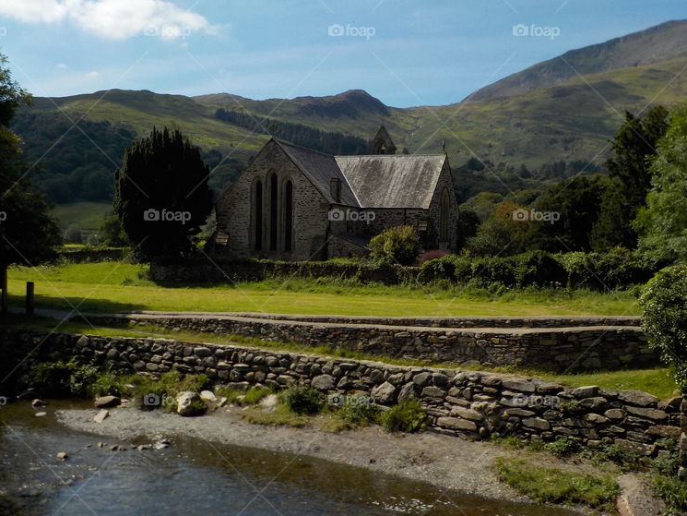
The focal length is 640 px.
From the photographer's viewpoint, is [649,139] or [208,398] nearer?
[208,398]

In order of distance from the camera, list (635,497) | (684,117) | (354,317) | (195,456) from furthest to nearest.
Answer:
(684,117) → (354,317) → (195,456) → (635,497)

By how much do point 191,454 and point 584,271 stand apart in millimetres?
21831

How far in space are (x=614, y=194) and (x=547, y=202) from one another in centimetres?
1394

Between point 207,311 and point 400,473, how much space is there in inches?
555

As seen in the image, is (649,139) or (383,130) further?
(383,130)

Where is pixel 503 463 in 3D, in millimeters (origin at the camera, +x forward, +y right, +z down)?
(12859, 3205, 4138)

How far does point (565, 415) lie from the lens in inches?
530

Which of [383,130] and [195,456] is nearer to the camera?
[195,456]

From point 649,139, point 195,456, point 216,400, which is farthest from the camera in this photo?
point 649,139

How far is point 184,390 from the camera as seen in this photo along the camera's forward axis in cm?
1809

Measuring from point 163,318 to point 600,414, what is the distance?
15.2 meters

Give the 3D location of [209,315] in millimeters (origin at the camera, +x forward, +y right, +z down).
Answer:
(22220, -4658, 1995)

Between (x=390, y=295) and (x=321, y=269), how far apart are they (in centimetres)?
573

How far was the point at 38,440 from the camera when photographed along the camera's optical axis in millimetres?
14838

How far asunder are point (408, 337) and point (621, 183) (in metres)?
36.6

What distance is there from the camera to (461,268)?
32905mm

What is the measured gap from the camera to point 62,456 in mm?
13690

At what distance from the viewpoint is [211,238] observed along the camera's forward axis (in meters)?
48.5

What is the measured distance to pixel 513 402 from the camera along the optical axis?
1406 cm

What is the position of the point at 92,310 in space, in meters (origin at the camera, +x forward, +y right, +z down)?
(25.65, -10.11, 2.12)

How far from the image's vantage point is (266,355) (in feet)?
58.6

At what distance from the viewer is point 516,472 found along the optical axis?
12525 mm
